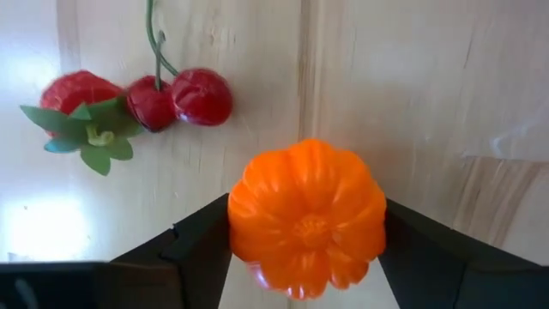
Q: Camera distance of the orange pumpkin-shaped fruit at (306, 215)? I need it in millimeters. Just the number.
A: 86
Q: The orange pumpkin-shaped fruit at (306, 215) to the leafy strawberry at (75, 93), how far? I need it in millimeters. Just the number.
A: 96
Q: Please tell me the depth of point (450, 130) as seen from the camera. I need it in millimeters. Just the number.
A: 105
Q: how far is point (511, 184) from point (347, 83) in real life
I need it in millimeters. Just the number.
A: 72
